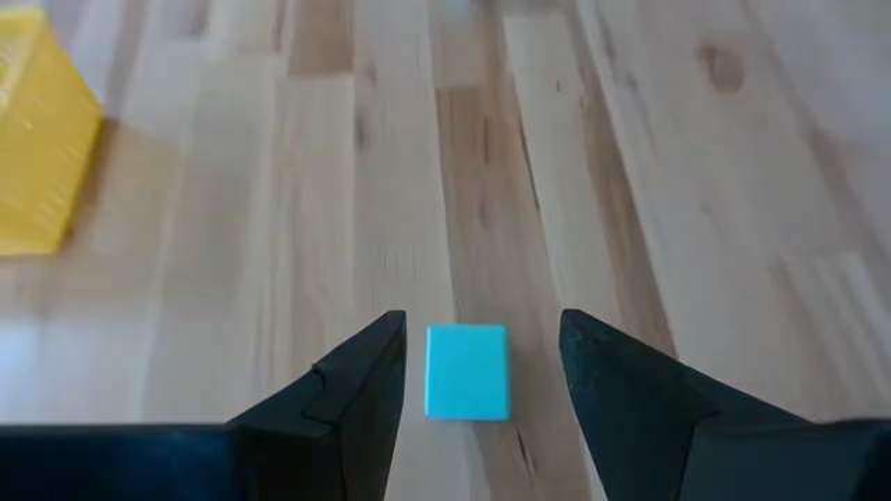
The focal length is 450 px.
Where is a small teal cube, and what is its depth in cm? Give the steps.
Position in the image: (468, 363)
Edge pixels: (467, 326), (467, 419)
Span in the image = 419 - 326 = 93 px
Real span ~ 3.2 cm
Distance = focal length * real span / span in the image = 450 * 3.2 / 93 = 15.5 cm
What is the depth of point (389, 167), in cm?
22.9
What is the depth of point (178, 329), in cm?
20.3
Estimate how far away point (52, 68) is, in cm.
21.3
